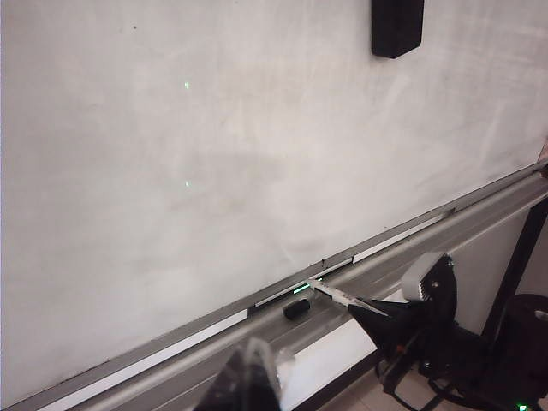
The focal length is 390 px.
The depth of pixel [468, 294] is 1310 millimeters.
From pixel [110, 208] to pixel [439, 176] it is 525 millimeters.
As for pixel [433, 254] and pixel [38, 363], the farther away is pixel [433, 254].
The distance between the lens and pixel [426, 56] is 476 millimeters.
